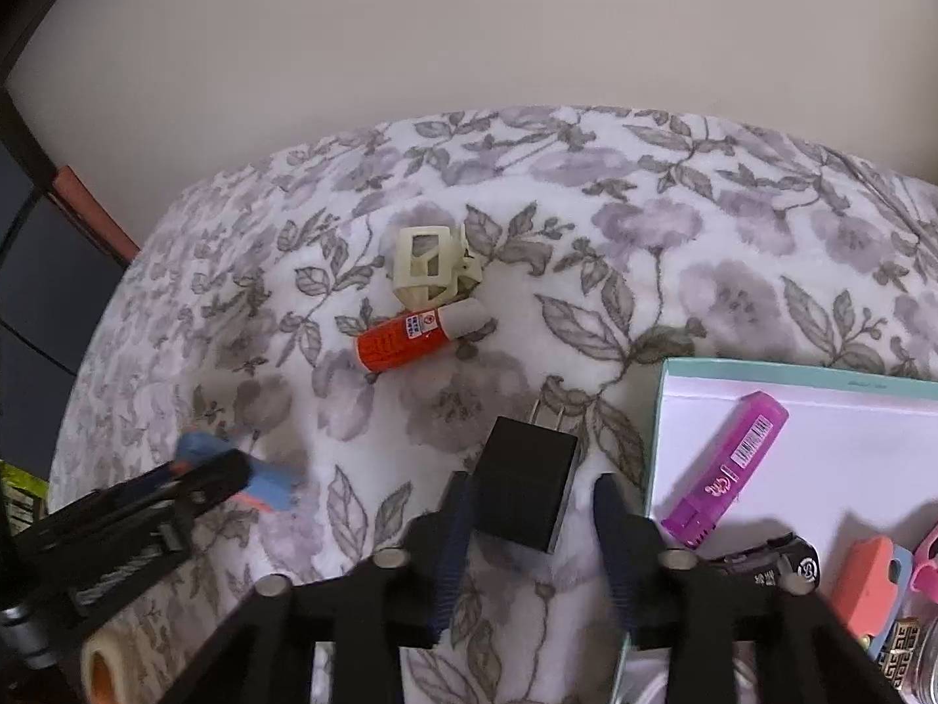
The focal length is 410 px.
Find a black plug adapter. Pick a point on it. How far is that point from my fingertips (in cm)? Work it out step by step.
Where the fingertips would meet: pixel (532, 487), depth ≈ 12.9 cm
Black plug adapter: pixel (526, 492), depth ≈ 15.4 cm
Ahead = object depth - fingertip depth = 15.4 - 12.9 = 2.5 cm
Right of the fingertips ≈ -0.2 cm
Down from the fingertips ≈ 0.9 cm
Total distance = sqrt(ahead^2 + right^2 + down^2) = sqrt(2.5^2 + (-0.2)^2 + 0.9^2) = 2.7 cm
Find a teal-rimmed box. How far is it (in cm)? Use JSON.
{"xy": [824, 377], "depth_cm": 15.2}
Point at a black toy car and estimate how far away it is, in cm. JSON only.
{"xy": [778, 561], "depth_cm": 12.4}
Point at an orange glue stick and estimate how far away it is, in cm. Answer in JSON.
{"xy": [417, 335], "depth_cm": 21.1}
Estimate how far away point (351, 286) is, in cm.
26.3
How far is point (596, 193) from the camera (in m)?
0.252
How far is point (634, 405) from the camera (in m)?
0.191
